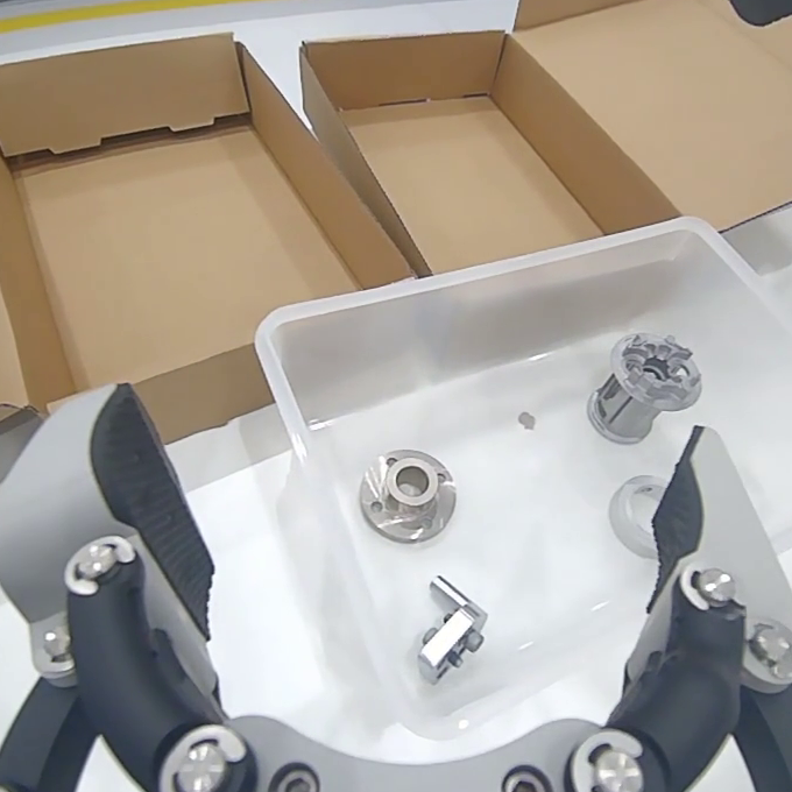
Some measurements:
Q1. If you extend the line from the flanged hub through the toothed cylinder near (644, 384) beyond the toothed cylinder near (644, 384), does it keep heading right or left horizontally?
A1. right

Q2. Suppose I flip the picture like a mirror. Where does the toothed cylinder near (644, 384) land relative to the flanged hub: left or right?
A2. left

